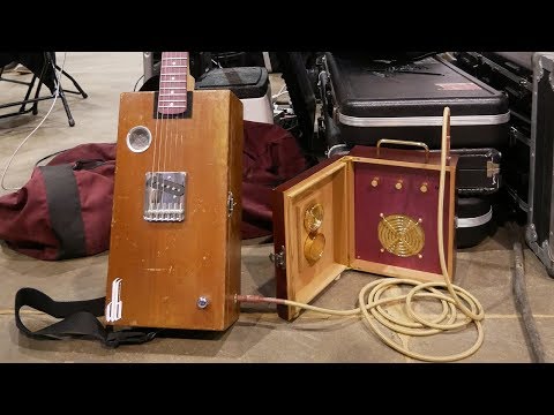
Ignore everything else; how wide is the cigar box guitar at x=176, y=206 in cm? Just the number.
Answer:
25
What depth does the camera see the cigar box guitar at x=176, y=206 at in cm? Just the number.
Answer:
186
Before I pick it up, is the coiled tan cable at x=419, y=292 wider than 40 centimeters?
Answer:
No
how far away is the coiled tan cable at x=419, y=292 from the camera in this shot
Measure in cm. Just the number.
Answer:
201
